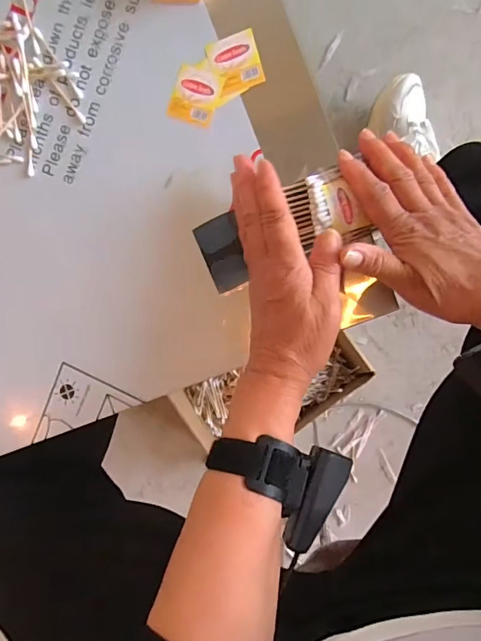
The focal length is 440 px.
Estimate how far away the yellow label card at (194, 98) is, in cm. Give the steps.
Edge pixels: (205, 60), (185, 122)
Actual size: about 5.3 cm
Size in the image = sqrt((205 - 185)^2 + (122 - 60)^2) = 65 px
Depth = focal length * actual size / size in the image = 440 * 5.3 / 65 = 35.9 cm
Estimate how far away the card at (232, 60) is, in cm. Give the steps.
Edge pixels: (223, 38), (244, 92)
Actual size: about 4.7 cm
Size in the image = sqrt((244 - 223)^2 + (92 - 38)^2) = 58 px
Depth = focal length * actual size / size in the image = 440 * 4.7 / 58 = 35.7 cm
